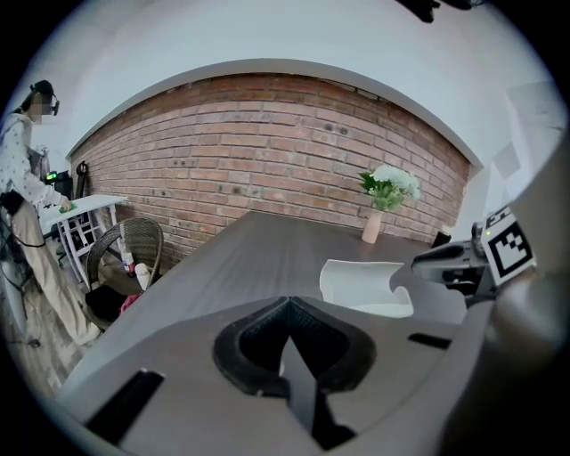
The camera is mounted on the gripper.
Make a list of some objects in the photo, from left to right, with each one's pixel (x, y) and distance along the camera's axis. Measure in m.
1. pink vase: [370, 232]; 0.473 m
2. white flower bouquet: [387, 185]; 0.371 m

